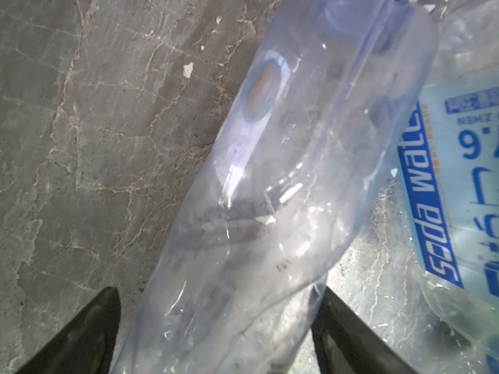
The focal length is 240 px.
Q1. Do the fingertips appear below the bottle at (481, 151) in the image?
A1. Yes.

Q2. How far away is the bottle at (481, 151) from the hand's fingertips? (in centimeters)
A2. It's 10.4 cm.

